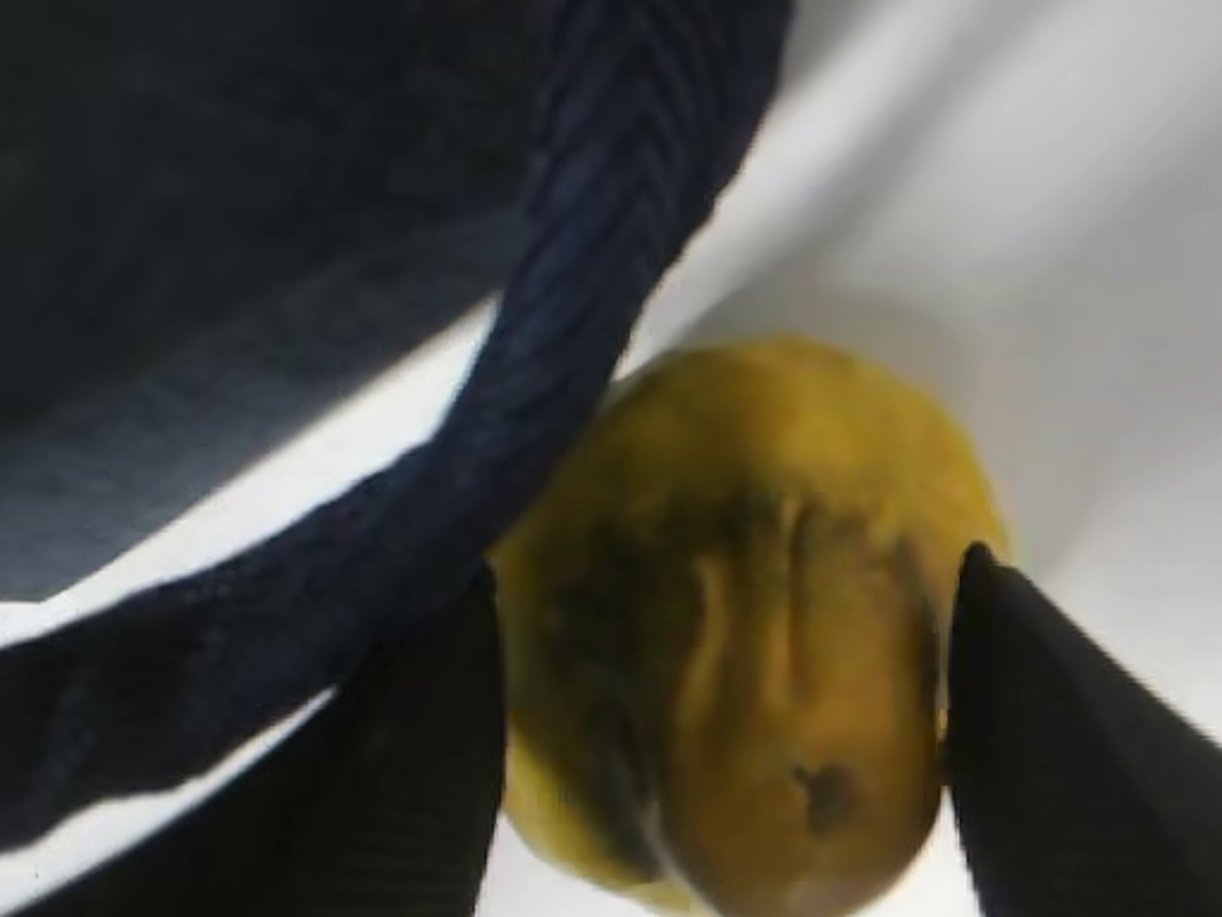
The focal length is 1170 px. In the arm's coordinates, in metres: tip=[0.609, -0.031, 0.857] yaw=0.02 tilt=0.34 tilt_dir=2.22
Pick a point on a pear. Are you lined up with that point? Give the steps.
Pear: pixel (731, 636)
Going straight down, the gripper lands at: (722, 644)
Error right in the image ~ 0.002 m
Error up in the image ~ 0.005 m
Image right, in the arm's axes = (cos(yaw), sin(yaw)) = (cos(0.02), sin(0.02)) = (1.000, 0.020)
Image up, in the arm's axes = (-sin(yaw), cos(yaw)) = (-0.020, 1.000)
Move = error right * image right + error up * image up = 0.002 * (1.000, 0.020) + 0.005 * (-0.020, 1.000) = (0.002, 0.005) m
New position = tip + move = (0.609, -0.031) + (0.002, 0.005) = (0.611, -0.026) m
Length of the move = sqrt(0.002**2 + 0.005**2) = 0.005 m
Lined up (within 0.02 m)? 0.005 < 0.02, so yes
